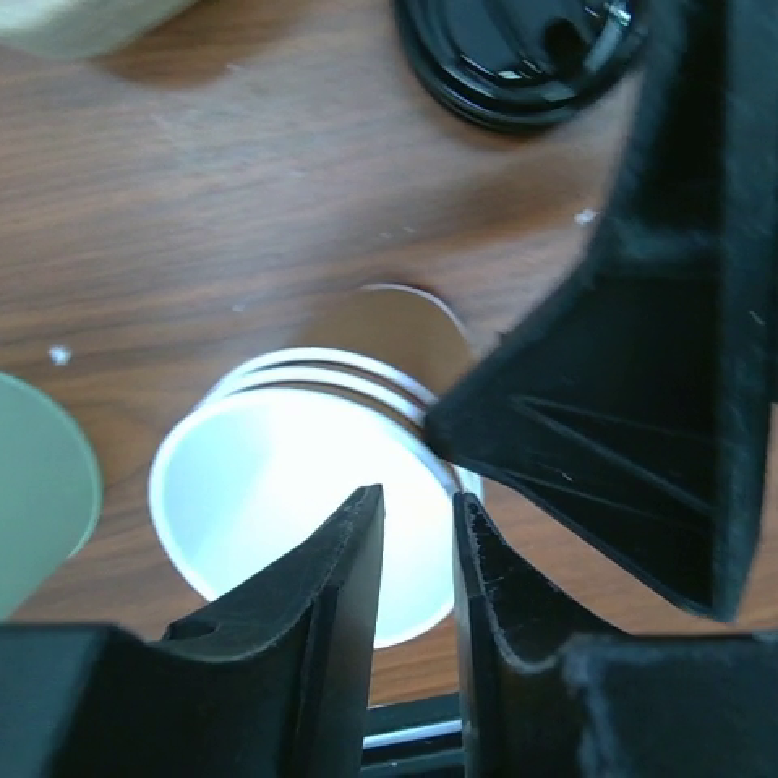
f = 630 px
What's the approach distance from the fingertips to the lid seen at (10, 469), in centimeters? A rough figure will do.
about 6 centimeters
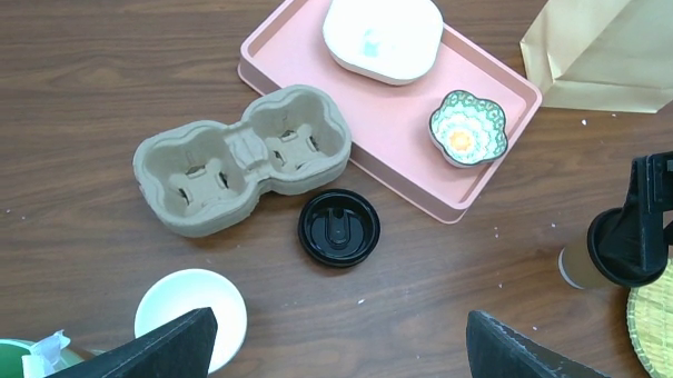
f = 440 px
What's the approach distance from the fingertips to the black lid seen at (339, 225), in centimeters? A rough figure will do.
about 27 centimeters
